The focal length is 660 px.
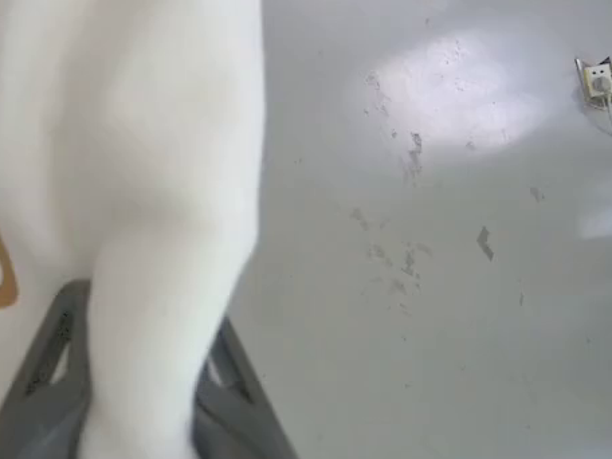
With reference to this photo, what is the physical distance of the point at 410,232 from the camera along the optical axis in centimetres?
109.7

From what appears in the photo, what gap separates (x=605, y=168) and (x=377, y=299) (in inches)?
37.44

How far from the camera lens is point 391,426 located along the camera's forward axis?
961 millimetres

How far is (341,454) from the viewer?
87.6 cm

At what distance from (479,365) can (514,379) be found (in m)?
0.10

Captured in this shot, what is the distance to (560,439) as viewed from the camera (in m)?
1.28

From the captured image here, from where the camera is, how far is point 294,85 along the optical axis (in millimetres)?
972

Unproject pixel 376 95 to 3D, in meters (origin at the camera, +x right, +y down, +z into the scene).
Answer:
(0.105, -0.210, 1.116)

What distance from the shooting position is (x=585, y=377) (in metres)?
1.41

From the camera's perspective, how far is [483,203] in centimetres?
128.5

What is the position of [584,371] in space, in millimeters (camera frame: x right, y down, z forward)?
(503, 267, 1409)

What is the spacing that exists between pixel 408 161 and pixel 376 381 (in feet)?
1.22

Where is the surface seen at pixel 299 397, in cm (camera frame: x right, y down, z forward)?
(-0.8, 20.9, 84.2)

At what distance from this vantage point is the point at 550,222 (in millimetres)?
1458

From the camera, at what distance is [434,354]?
1069 millimetres

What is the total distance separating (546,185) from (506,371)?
1.470 ft

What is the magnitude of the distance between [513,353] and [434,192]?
0.31 m

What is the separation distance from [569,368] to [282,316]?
72.8 centimetres
